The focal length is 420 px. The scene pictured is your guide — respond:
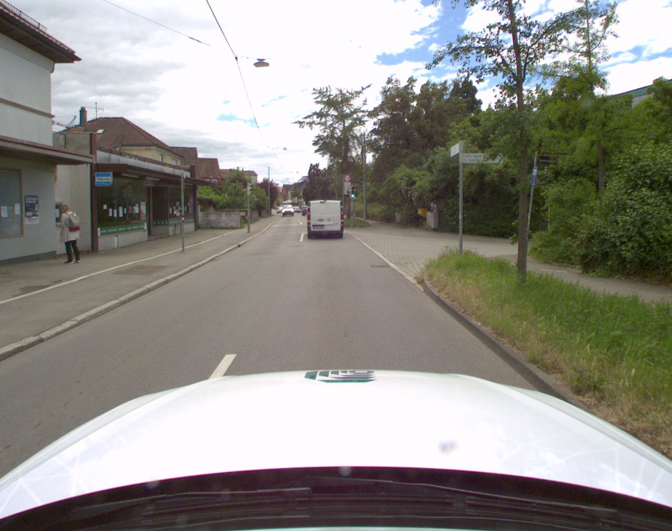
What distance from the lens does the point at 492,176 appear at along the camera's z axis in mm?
22454

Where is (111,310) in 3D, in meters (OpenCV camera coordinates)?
(-3.89, 0.74, 7.50)

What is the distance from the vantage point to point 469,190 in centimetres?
2402

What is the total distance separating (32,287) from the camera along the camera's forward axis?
935 cm

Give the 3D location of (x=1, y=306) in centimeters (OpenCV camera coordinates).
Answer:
(-587, 68, 757)

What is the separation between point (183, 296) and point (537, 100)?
7.16 meters

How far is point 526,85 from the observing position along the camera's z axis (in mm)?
5381

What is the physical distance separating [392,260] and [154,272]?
6603 millimetres

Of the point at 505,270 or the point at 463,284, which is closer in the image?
the point at 463,284

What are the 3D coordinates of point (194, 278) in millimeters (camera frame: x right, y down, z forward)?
(-3548, 302, 10782)

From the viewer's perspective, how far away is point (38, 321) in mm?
6615

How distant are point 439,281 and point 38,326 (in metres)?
6.35

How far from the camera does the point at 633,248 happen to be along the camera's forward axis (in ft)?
28.2

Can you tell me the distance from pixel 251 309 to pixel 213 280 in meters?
3.71

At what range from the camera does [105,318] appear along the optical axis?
713cm

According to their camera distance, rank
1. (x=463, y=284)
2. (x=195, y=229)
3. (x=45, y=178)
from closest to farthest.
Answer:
(x=463, y=284), (x=45, y=178), (x=195, y=229)

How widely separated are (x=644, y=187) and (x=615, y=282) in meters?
2.25

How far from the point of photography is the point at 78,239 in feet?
41.5

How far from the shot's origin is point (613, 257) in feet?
31.3

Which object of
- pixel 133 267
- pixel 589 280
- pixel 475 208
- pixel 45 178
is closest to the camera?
pixel 589 280

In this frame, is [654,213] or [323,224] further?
[323,224]

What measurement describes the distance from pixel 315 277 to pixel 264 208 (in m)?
50.5
